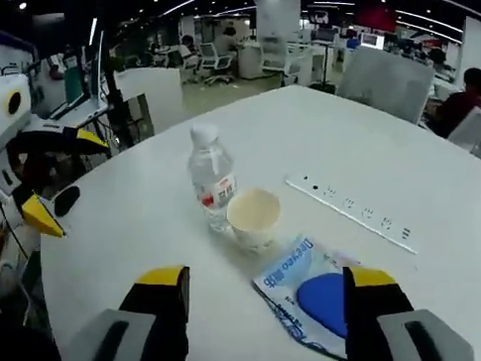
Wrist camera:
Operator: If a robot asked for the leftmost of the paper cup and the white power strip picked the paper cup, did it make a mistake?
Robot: no
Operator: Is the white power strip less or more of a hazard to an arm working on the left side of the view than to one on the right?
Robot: less
